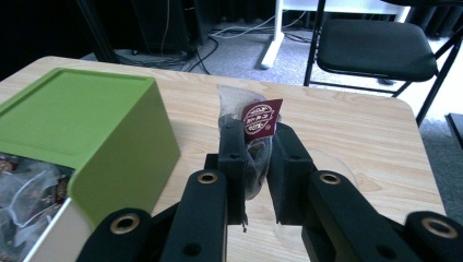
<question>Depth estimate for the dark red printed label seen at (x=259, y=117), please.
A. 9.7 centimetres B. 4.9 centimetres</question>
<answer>A.</answer>
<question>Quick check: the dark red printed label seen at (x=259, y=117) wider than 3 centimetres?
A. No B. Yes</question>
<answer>A.</answer>
